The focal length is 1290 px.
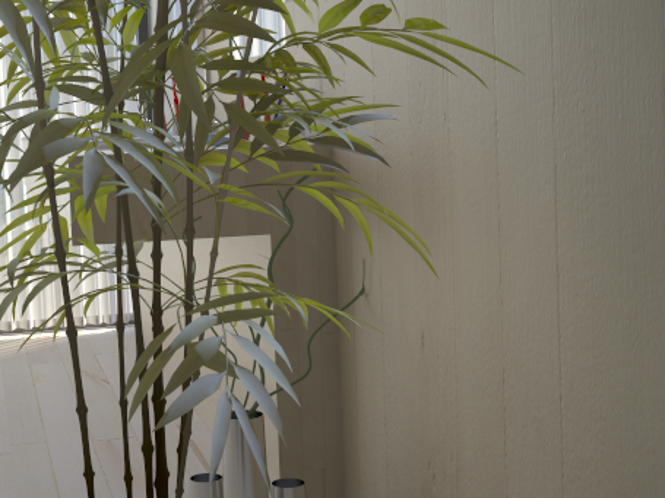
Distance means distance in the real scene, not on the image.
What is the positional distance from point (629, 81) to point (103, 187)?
1.96 ft

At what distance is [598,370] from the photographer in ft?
5.15

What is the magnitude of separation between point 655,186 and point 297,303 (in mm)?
441

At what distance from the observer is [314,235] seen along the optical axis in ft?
8.60

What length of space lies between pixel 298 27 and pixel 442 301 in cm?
97

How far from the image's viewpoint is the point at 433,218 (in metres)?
2.08

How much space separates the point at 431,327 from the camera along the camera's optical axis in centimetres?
212

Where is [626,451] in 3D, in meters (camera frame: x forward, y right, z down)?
(1.52, 0.33, 0.23)

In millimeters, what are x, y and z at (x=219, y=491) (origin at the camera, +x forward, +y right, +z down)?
(2523, -220, 470)

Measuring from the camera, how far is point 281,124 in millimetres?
1475

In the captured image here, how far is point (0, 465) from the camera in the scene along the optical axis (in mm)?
3147

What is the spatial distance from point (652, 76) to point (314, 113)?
0.36 metres

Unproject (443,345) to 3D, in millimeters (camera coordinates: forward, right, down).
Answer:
(2069, 172, 151)

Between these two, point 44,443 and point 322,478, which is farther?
point 44,443

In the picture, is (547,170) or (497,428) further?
(497,428)

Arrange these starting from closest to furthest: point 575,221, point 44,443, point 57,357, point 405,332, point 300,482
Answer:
point 575,221
point 405,332
point 300,482
point 44,443
point 57,357

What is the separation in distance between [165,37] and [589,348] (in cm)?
62

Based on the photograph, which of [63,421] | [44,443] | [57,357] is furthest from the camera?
[57,357]

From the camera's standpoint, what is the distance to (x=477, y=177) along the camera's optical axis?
6.19 feet

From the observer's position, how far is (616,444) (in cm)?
154

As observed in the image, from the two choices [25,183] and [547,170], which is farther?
[25,183]

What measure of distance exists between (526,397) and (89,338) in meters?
3.33

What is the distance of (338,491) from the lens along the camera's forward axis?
269 cm
